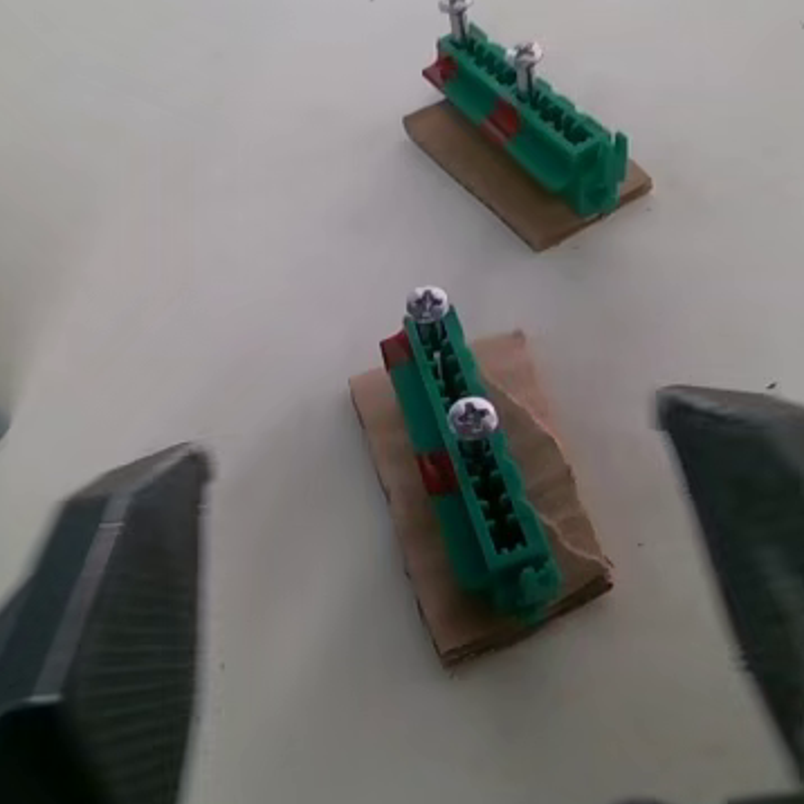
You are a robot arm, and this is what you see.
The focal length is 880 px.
Can you estimate how long the small green terminal block seen at <499, 555> is? No need to be exact. Answer: 2 inches end to end.
Find the real distance, not the image one, between the small green terminal block seen at <499, 555> and the small metal screw seen at <454, 5>. No need to be exact. Answer: It comes to 4 inches.
